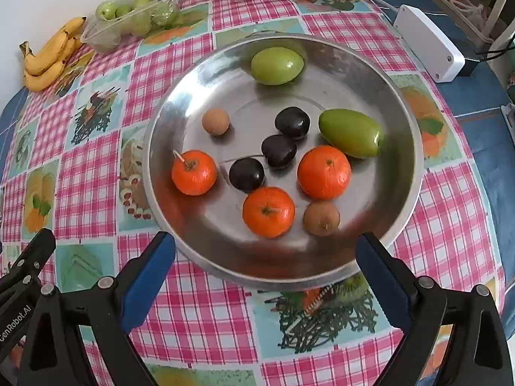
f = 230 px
### To widen the gap between the tan longan and the brown fruit near (321, 218), which way in the picture should the tan longan be slid, right or left?
left

### Would the tan longan have to move leftward in the image to sit directly above or below the brown fruit near (321, 218)?
no

### Moving your eyes upward from the bottom of the picture, which do you hit first: the tan longan or the brown fruit near (321, 218)?
the brown fruit

### Would the NumPy slice img[:, :img.shape[1] // 2] include the part of the white box near (430, 43)?
no

